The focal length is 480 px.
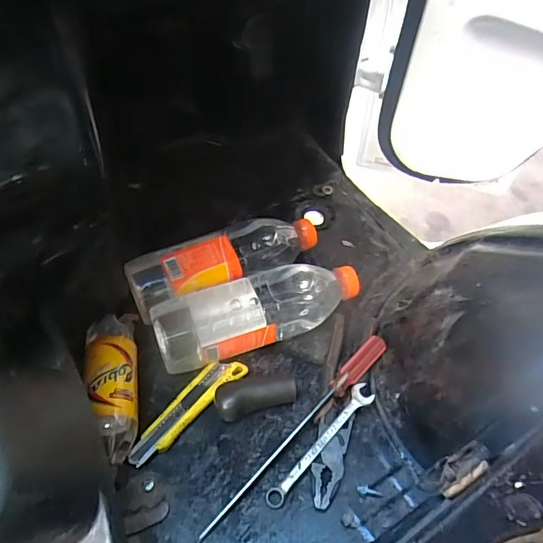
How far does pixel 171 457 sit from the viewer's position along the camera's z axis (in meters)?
0.496

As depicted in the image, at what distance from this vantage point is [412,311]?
0.547 meters

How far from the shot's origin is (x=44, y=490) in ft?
1.035

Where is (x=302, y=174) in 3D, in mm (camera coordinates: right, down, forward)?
(50, -157, 774)

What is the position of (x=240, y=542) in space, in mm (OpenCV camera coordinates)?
(-29, 250, 439)

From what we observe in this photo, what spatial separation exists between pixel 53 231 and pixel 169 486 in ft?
0.939

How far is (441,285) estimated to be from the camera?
52.4 cm

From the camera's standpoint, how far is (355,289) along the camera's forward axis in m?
0.593

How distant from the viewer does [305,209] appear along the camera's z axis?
73.2cm

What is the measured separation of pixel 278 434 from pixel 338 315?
6.33 inches

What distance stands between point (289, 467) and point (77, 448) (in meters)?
0.209

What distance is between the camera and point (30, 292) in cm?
50.4

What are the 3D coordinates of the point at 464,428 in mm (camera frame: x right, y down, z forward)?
(171, 139, 422)

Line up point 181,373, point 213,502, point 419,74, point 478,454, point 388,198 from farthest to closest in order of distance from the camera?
point 388,198 > point 419,74 > point 181,373 > point 213,502 > point 478,454

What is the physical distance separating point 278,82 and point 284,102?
33mm

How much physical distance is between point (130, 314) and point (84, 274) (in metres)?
0.087

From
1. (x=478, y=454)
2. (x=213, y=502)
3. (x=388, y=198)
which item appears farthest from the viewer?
(x=388, y=198)

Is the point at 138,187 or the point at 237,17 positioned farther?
the point at 138,187

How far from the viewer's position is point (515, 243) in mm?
500

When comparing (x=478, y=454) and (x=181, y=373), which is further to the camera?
(x=181, y=373)

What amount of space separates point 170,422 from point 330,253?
0.318 m

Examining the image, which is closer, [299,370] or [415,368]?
[415,368]

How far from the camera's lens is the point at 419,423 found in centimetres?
47.4
